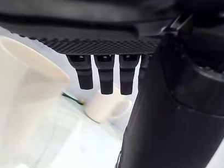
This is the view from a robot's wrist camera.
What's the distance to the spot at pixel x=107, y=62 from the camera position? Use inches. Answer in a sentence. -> From the viewpoint of this photo, the spot at pixel x=107, y=62 is 5.2in away.
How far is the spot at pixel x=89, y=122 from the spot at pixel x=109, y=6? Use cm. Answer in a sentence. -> The distance from the spot at pixel x=89, y=122 to the spot at pixel x=109, y=6 is 40.1cm.
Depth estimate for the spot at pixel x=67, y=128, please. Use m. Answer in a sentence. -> The spot at pixel x=67, y=128 is at a depth of 0.334m.
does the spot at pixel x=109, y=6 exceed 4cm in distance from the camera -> Yes.
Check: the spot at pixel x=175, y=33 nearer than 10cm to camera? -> Yes.
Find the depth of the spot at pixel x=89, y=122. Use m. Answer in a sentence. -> The z-distance from the camera to the spot at pixel x=89, y=122 is 0.428m.
